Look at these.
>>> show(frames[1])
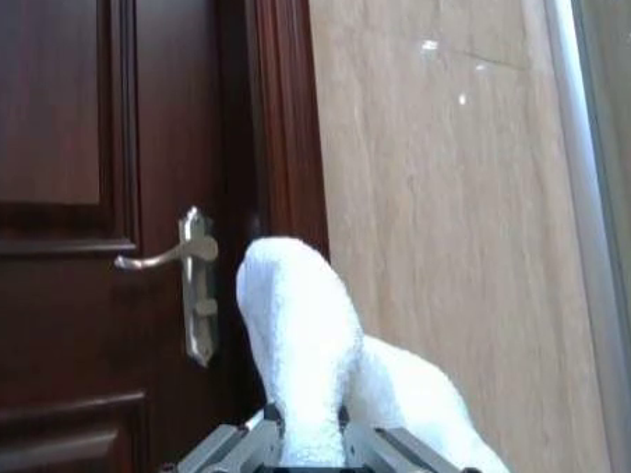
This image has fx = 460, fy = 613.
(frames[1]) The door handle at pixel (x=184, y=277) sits twenty-two inches from the camera.
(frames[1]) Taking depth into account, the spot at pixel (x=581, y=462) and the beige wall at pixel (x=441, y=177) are fifteen inches apart.
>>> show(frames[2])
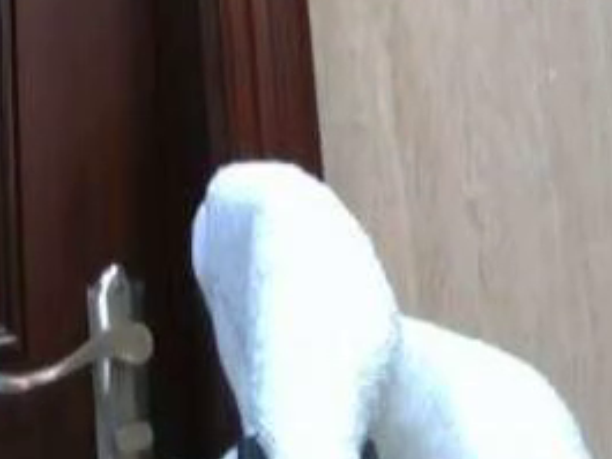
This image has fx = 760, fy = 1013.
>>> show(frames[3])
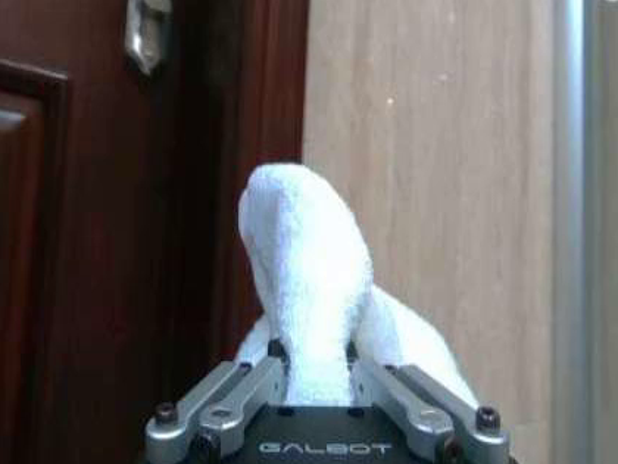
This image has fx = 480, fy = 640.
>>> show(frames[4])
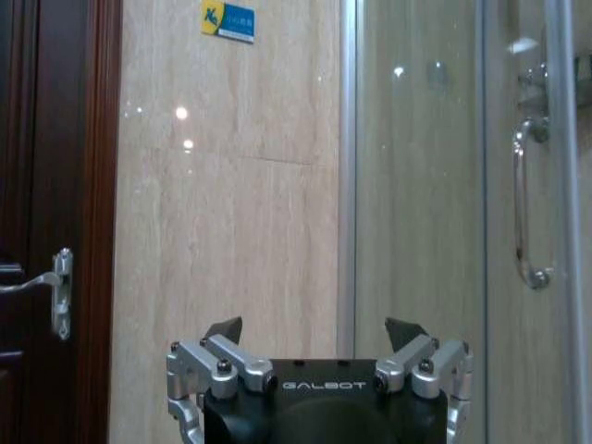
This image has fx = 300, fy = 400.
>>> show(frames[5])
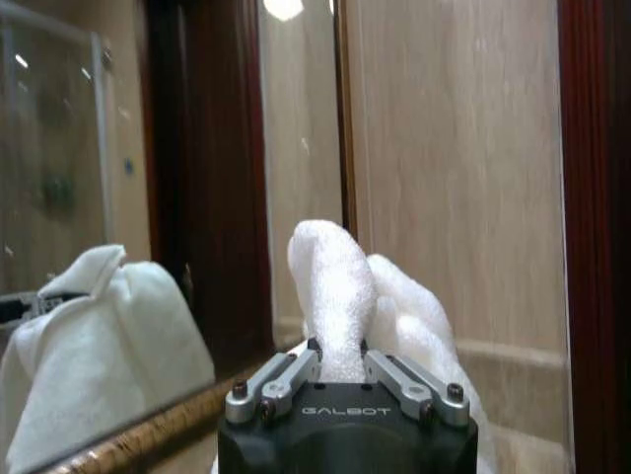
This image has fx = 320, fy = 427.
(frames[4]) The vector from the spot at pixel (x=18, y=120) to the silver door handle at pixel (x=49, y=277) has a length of ten inches.
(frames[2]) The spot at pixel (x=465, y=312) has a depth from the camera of twenty-four inches.
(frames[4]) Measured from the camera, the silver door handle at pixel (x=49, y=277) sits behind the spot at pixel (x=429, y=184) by five inches.
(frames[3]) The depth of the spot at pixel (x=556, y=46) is thirty-one inches.
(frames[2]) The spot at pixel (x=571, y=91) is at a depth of twenty-eight inches.
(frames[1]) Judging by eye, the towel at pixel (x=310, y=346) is nine inches from the camera.
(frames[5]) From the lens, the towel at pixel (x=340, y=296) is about eight inches away.
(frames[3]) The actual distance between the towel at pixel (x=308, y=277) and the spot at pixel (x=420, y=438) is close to four inches.
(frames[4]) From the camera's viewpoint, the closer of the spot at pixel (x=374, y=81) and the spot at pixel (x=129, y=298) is the spot at pixel (x=129, y=298).
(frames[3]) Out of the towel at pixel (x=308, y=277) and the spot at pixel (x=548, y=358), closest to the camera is the towel at pixel (x=308, y=277).
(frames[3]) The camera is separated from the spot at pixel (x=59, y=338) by eighteen inches.
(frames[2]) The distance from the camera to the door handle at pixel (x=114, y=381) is twenty-two inches.
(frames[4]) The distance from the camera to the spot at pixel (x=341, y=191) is thirty inches.
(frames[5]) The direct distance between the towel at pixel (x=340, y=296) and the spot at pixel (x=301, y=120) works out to thirty-one inches.
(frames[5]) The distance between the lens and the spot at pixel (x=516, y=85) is twenty-four inches.
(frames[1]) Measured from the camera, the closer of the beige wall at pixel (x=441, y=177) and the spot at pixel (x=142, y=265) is the spot at pixel (x=142, y=265).
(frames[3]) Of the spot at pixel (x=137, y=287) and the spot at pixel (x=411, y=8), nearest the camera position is the spot at pixel (x=137, y=287).
